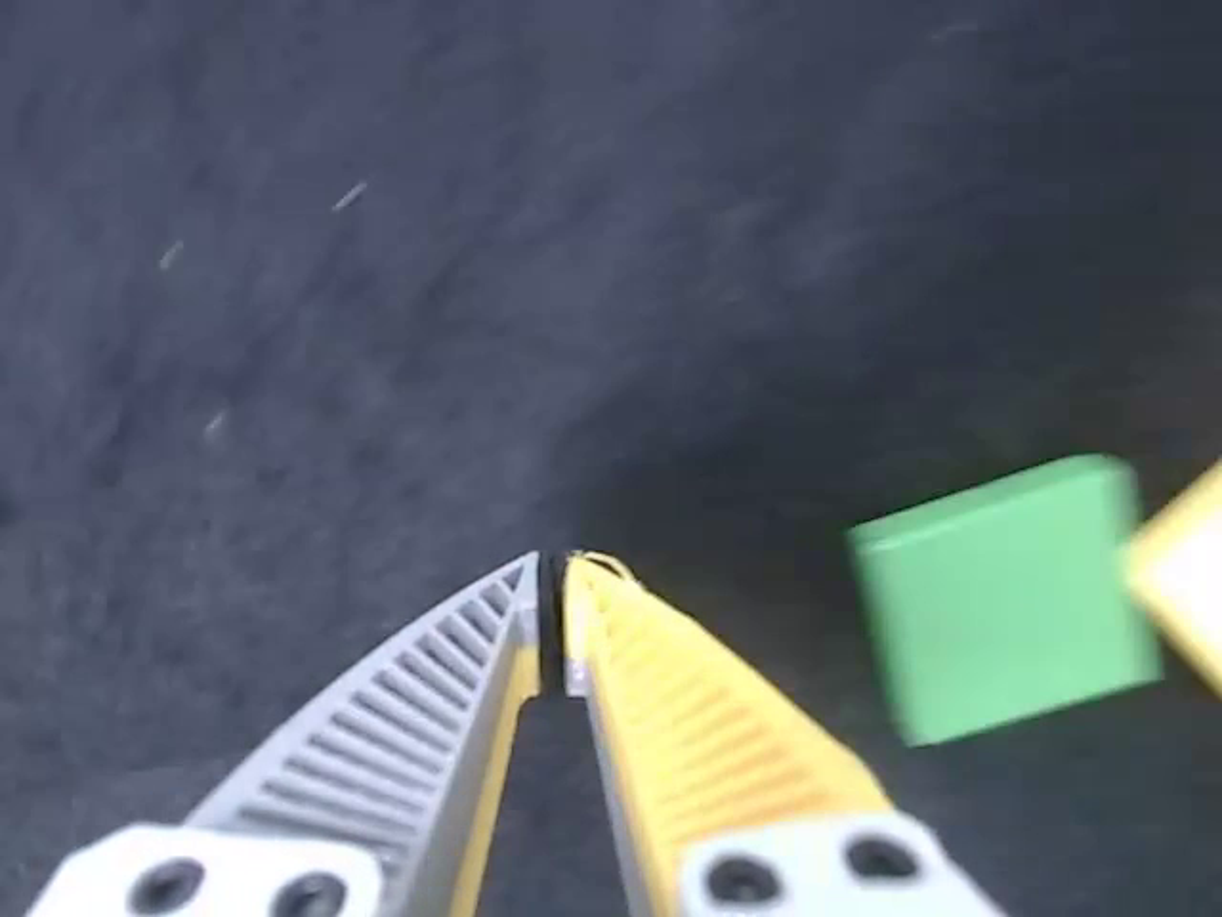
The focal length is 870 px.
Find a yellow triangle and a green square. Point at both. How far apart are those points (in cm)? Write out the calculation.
Yellow triangle: pixel (1188, 595), depth ≈ 13.3 cm
Green square: pixel (1003, 598), depth ≈ 12.6 cm
Offset in the image plane ≈ 3.2 cm
Depth offset = 13.3 - 12.6 = 0.7 cm
Total distance = sqrt(offset in the image plane^2 + depth offset^2) = sqrt(3.2^2 + 0.7^2) = 3.3 cm
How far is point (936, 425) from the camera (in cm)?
12.7
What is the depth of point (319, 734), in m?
0.091
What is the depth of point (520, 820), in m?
0.152
